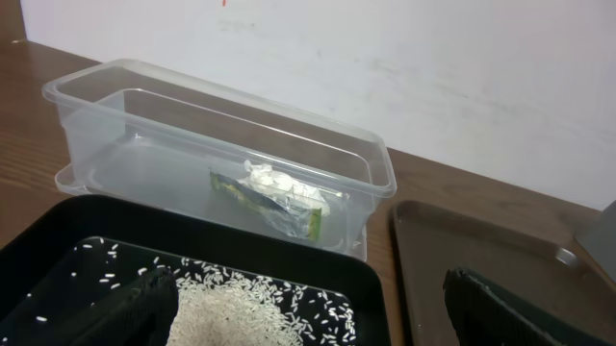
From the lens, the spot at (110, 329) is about 68 mm away.
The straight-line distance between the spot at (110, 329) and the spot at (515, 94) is 674 mm.
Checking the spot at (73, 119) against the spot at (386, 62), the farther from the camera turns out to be the spot at (386, 62).
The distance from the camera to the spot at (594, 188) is 652 mm.
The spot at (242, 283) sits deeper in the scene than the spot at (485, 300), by 201 mm.
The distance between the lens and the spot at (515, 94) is 566 mm.
